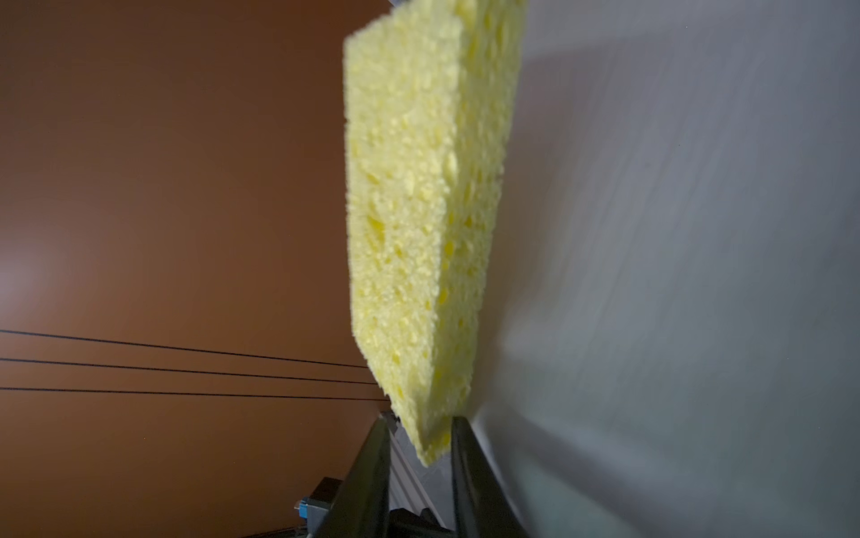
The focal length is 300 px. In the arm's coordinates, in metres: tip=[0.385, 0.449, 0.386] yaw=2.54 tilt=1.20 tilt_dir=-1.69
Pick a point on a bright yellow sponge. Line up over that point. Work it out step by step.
Bright yellow sponge: at (431, 64)
Going straight down, the gripper lands at: (416, 433)
Error right in the image ≈ 0.056 m
Error up in the image ≈ 0.063 m
Image right, in the arm's axes = (cos(yaw), sin(yaw)) = (cos(2.54), sin(2.54)) = (-0.824, 0.566)
Image up, in the arm's axes = (-sin(yaw), cos(yaw)) = (-0.566, -0.824)
Move = error right · image right + error up · image up = 0.056 · (-0.824, 0.566) + 0.063 · (-0.566, -0.824) = (-0.082, -0.020) m
New position = tip + move = (0.385, 0.449) + (-0.082, -0.020) = (0.303, 0.429) m
Length of the move = √((-0.082)² + (-0.020)²) = 0.084 m
Lined up before moving (within 0.02 m)? 0.084 ≥ 0.02, so no
